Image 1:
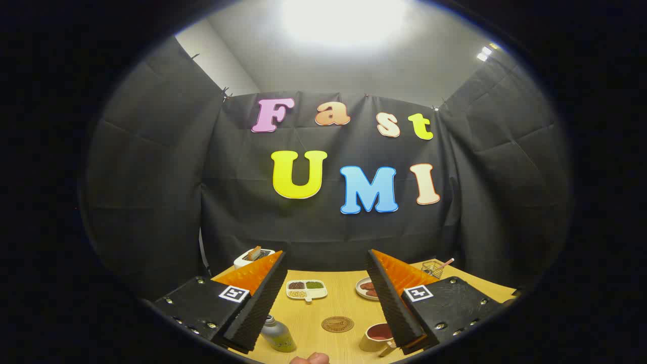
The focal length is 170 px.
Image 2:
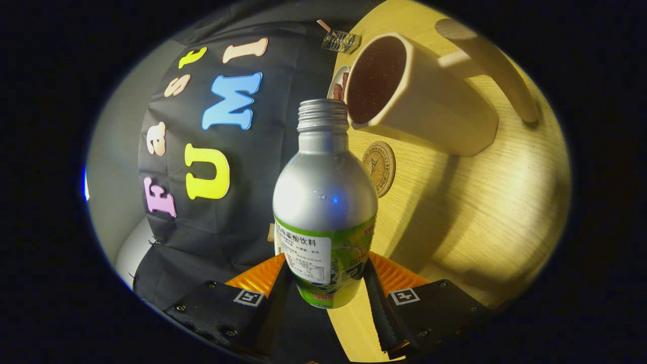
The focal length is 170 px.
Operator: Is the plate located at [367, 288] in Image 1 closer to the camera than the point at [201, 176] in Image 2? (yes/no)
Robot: yes
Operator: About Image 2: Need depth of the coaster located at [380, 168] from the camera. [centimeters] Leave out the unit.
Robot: 24.2
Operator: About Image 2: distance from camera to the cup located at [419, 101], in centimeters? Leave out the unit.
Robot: 5.8
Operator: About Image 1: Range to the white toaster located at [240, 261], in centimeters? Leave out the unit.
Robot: 45.5
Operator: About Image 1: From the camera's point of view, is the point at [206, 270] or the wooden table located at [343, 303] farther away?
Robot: point at [206, 270]
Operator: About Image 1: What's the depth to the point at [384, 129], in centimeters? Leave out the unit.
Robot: 96.4
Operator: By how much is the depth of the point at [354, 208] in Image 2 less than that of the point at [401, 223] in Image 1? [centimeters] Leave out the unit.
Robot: 78.1
